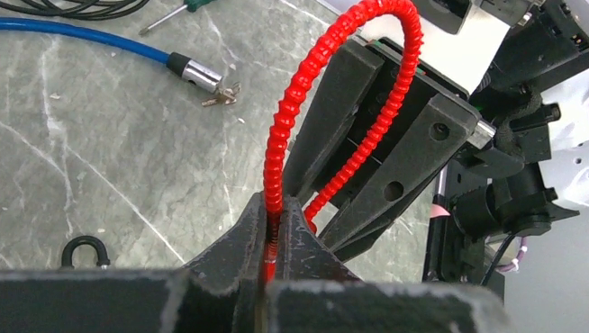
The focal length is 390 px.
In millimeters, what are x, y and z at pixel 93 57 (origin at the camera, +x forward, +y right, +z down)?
(403, -211, -115)

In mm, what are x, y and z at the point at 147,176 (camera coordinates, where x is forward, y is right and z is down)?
(380, -144, 10)

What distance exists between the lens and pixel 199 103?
437 millimetres

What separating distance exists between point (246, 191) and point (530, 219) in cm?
31.3

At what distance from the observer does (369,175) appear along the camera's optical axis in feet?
0.670

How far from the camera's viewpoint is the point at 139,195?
371 mm

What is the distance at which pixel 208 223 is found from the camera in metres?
0.389

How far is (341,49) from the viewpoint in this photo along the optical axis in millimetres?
169

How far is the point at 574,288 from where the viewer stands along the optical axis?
0.592 metres

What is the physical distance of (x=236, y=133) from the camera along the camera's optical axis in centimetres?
44.3

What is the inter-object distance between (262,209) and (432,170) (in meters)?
0.082

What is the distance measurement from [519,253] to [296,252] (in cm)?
58.2

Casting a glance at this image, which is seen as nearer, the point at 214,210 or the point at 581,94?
the point at 581,94

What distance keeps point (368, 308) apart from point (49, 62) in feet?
1.457

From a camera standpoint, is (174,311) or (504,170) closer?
(174,311)

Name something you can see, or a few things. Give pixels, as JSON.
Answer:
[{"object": "ribbed red cable", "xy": [338, 39]}, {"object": "blue cable", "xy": [31, 29]}]

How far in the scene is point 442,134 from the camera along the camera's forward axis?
0.163 m

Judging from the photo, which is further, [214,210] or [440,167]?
[214,210]
